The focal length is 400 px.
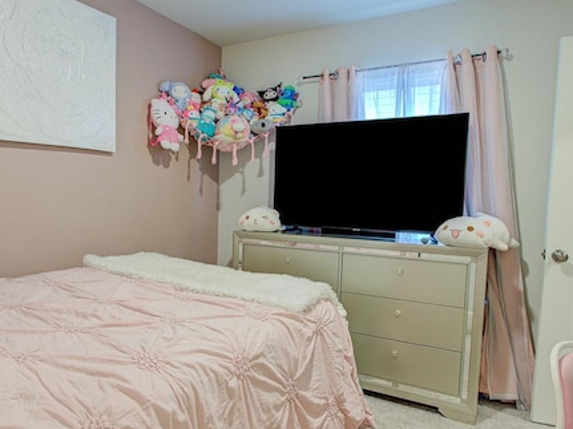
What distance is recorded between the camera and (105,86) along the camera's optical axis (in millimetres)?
2398

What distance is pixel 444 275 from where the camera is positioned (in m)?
2.32

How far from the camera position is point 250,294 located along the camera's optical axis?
1.70 m

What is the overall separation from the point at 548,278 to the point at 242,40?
8.97 ft

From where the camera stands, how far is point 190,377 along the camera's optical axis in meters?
1.06

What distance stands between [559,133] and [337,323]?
1605mm

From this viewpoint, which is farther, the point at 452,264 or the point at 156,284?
the point at 452,264

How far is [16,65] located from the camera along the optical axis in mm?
1905

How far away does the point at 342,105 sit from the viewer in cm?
302

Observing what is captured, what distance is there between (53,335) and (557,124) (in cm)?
259

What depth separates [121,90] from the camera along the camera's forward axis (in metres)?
2.56

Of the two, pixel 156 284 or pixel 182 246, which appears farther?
pixel 182 246

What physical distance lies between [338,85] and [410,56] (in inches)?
19.7

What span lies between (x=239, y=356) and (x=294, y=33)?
2.74 metres

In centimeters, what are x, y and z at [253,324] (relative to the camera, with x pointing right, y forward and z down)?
(-12, 142, 39)

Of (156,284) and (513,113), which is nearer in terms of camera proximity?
(156,284)

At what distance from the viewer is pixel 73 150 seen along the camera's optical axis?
2274 millimetres

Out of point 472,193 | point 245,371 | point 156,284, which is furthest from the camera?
point 472,193

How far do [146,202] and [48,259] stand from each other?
0.81m

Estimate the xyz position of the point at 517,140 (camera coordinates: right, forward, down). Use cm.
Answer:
(139, 266, -45)

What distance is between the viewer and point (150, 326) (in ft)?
4.38

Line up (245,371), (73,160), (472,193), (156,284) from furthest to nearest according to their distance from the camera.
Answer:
(472,193)
(73,160)
(156,284)
(245,371)

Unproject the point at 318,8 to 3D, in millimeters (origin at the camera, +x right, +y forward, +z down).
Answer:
(197, 2826, -1384)
